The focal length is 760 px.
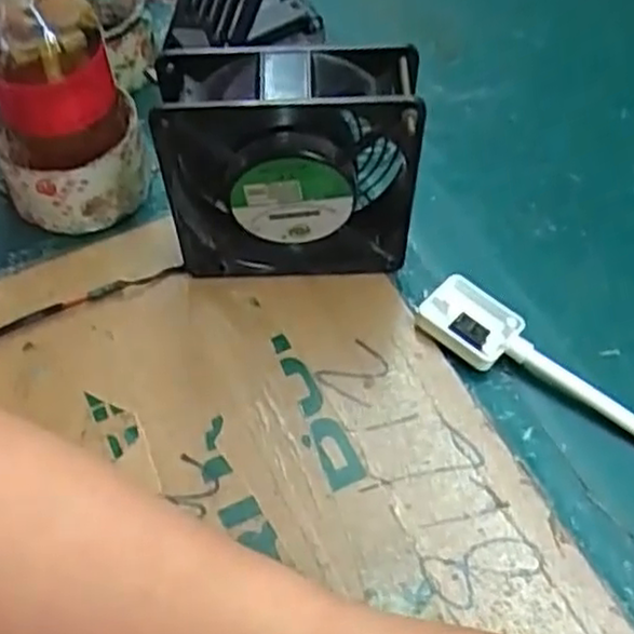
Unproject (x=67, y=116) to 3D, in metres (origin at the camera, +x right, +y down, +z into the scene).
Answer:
(-0.124, -0.098, 0.378)

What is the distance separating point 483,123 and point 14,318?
30.8cm

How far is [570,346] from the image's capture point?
41.0cm

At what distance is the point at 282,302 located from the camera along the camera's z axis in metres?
0.42

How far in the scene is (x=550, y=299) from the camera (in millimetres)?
422

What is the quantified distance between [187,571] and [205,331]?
6.84 inches

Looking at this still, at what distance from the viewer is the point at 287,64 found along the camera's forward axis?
34.6 cm

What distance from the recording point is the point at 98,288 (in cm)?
41.3

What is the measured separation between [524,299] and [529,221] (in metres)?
0.06

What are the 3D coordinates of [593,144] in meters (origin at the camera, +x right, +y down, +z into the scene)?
(0.170, -0.105, 0.484)

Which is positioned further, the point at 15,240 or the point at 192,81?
the point at 15,240

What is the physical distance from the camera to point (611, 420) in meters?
0.37

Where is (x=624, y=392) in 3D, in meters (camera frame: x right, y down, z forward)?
(0.158, 0.040, 0.395)

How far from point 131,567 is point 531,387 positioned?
0.743 feet

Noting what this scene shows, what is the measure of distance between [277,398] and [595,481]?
0.16 metres

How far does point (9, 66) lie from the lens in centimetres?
35.9

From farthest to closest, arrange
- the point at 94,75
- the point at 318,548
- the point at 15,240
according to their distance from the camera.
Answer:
the point at 15,240, the point at 94,75, the point at 318,548

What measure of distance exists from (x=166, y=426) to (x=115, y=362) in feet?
0.16

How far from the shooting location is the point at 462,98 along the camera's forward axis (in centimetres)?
50.9

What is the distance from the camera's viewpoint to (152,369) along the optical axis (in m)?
0.39

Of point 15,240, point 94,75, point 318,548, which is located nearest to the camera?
point 318,548

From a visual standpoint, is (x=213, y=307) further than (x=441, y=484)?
Yes
